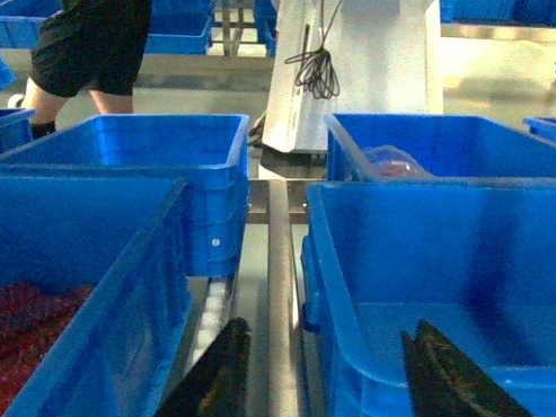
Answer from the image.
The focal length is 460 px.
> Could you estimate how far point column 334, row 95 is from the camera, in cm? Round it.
132 cm
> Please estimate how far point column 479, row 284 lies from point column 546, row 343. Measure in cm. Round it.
10 cm
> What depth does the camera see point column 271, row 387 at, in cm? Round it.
43 cm
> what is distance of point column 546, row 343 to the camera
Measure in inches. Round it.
20 in
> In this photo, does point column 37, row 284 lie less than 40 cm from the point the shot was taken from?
No
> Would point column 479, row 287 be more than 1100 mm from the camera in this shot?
No
